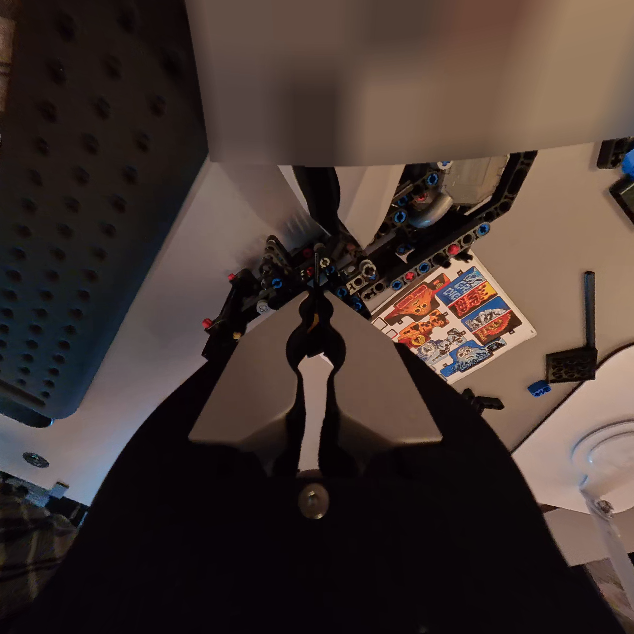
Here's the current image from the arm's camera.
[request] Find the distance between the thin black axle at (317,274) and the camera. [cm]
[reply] From where the picture was taken, the thin black axle at (317,274) is about 13.6 cm away.
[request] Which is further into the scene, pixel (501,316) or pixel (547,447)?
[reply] Comparing pixel (501,316) with pixel (547,447), the object at greater depth is pixel (547,447).
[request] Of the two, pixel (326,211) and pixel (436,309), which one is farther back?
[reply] In terms of distance to the camera, between pixel (326,211) and pixel (436,309) the larger belongs to pixel (436,309).
